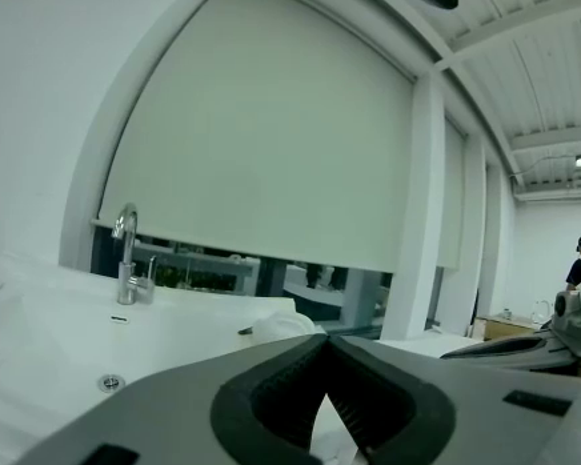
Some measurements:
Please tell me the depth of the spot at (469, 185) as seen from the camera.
61.9 inches
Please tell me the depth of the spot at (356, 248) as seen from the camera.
40.8 inches
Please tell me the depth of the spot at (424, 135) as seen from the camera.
45.0 inches
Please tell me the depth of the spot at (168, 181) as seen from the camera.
27.6 inches
